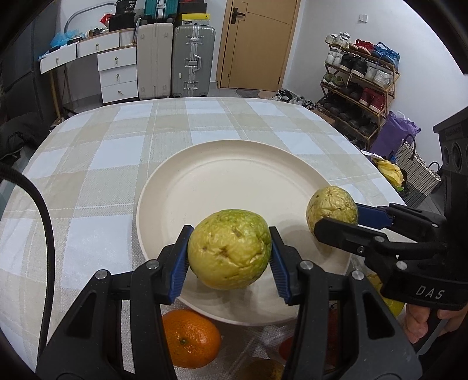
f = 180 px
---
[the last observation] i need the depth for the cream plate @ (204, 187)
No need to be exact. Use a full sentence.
In camera coordinates, the cream plate @ (204, 187) has a depth of 18 cm.
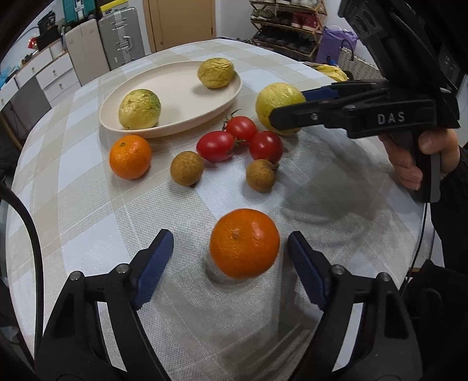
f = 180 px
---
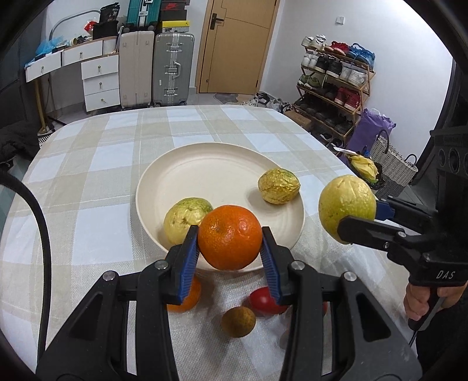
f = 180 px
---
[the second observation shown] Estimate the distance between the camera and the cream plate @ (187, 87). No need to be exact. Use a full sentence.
From the look of it, the cream plate @ (187, 87) is 24 cm from the camera.
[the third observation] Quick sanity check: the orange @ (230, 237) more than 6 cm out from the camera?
yes
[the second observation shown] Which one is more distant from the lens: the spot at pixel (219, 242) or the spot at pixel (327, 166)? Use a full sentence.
Out of the spot at pixel (219, 242) and the spot at pixel (327, 166), the one further from the camera is the spot at pixel (327, 166).
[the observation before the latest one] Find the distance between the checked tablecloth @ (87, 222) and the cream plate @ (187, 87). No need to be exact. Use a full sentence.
The cream plate @ (187, 87) lies at a distance from the checked tablecloth @ (87, 222) of about 22 cm.
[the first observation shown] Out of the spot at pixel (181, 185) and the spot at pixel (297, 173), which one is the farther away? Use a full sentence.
Comparing how far the spot at pixel (181, 185) and the spot at pixel (297, 173) are from the camera, the farther is the spot at pixel (297, 173).
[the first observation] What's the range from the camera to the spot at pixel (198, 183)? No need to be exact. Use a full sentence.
Relative to the camera, the spot at pixel (198, 183) sits at a depth of 18 cm.
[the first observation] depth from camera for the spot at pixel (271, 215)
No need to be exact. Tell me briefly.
The depth of the spot at pixel (271, 215) is 17 cm.
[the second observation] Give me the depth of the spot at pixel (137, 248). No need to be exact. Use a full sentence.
The spot at pixel (137, 248) is at a depth of 12 cm.
